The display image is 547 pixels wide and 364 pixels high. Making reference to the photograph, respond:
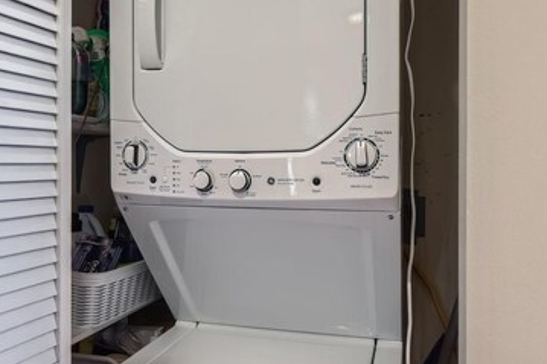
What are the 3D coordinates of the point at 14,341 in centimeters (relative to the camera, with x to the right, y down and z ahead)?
(-56, 34, 123)

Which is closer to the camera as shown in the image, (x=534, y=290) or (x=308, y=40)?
(x=534, y=290)

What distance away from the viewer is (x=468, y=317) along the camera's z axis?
0.84m

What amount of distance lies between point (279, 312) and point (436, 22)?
3.84 feet

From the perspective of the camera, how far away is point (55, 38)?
132 cm

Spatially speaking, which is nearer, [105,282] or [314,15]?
[314,15]

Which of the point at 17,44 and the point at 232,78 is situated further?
the point at 232,78

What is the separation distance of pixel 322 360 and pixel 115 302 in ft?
2.15

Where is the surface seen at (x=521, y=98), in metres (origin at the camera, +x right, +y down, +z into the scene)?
(0.34, -0.12, 0.80)

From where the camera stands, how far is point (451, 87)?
203 cm

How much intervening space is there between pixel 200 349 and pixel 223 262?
0.87ft

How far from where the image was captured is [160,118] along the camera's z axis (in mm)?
1573

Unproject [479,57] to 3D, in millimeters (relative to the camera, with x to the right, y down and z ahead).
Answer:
(292, -179, 813)

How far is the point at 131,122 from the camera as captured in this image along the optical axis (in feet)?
5.26

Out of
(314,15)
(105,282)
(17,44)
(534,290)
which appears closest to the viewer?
(534,290)

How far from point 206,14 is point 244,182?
1.54 ft

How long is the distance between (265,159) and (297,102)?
0.17 metres

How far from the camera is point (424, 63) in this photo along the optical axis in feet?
6.80

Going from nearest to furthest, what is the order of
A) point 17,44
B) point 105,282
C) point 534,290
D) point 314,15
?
point 534,290 → point 17,44 → point 314,15 → point 105,282

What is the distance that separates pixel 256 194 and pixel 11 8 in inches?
28.8

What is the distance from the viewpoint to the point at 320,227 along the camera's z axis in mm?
1543

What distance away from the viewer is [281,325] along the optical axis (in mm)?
1807

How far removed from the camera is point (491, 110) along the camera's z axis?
2.66 feet
